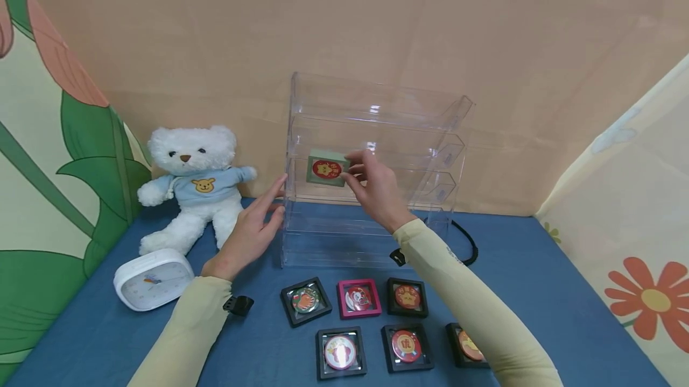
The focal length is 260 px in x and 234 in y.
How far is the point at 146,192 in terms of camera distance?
48.1 cm

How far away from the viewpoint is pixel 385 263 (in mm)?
541

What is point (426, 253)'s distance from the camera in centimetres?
35.1

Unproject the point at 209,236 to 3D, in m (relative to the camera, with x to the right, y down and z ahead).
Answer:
(-0.288, 0.100, 0.530)

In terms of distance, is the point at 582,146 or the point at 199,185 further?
the point at 582,146

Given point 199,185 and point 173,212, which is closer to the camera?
point 199,185

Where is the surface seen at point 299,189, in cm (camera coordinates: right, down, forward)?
(-12.2, -0.9, 62.5)

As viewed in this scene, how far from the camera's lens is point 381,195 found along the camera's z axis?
1.262 ft

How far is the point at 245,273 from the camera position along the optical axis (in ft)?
1.603

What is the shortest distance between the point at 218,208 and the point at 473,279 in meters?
0.485

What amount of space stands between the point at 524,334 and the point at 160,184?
2.108 feet

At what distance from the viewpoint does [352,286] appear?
482 millimetres

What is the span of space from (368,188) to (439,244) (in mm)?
137

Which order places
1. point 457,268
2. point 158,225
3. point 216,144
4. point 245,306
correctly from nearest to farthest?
point 457,268 < point 245,306 < point 216,144 < point 158,225

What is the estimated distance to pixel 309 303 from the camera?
44.7 cm

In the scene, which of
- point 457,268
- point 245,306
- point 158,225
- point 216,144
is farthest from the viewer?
point 158,225

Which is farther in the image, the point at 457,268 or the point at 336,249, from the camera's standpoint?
the point at 336,249

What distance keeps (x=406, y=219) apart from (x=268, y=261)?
0.975 feet

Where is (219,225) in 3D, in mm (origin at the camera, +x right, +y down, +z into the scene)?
(-259, 71, 511)

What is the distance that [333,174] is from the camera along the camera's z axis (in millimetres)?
449

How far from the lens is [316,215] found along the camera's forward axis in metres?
0.611

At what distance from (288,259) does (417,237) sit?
282 mm

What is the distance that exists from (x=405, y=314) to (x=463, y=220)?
35.5cm
